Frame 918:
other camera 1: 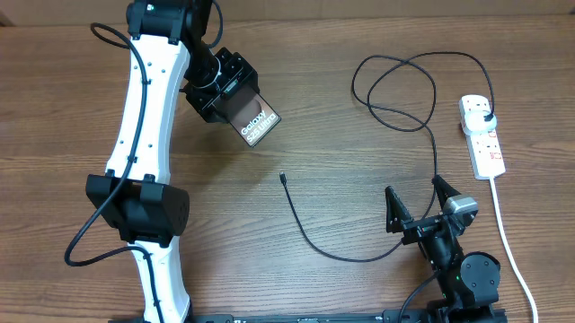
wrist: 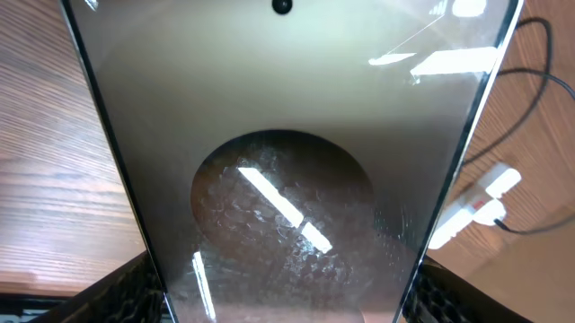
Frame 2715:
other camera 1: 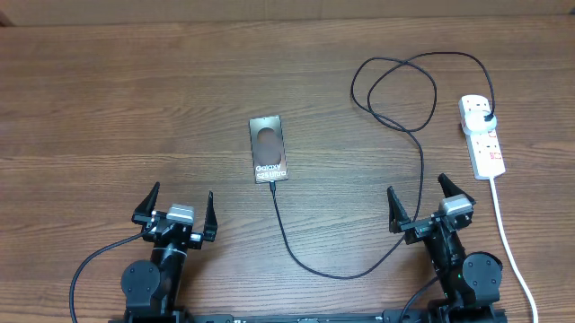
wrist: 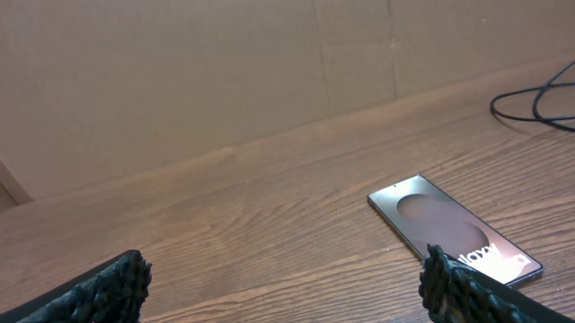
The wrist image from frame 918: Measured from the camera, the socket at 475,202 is 0.51 m away.
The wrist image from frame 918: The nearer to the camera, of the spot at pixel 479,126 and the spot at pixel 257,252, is the spot at pixel 257,252.
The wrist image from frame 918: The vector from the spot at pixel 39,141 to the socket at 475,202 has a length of 0.61 m.
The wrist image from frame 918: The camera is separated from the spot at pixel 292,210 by 0.07 m.
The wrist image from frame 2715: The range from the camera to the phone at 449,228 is 0.29 m.
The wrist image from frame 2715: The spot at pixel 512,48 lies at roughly 0.63 m from the camera.
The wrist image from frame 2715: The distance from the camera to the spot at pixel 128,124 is 0.58 m.
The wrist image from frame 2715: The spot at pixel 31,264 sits 0.42 m from the camera.
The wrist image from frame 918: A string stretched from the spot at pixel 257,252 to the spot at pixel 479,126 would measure 0.46 m.
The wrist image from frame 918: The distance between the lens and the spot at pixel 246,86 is 0.06 m.
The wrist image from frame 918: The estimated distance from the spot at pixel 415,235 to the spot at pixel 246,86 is 0.06 m.
